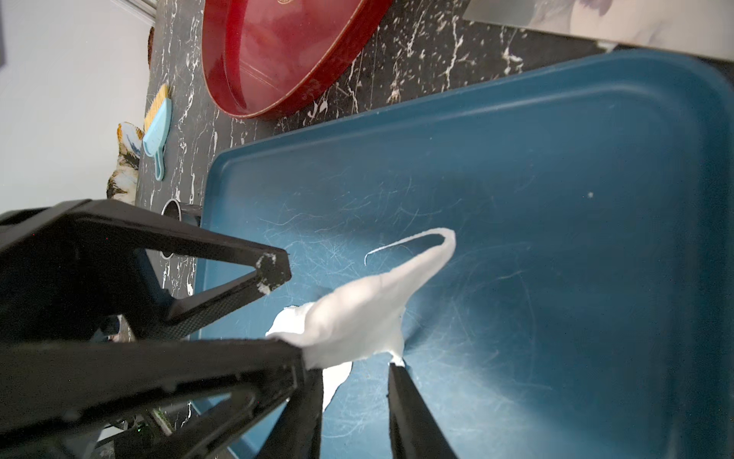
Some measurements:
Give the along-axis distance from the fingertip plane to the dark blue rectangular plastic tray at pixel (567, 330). 1.8 cm.
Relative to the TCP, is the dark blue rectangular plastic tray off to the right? Yep.
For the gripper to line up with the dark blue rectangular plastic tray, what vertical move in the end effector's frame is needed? Up by 0.5 cm.
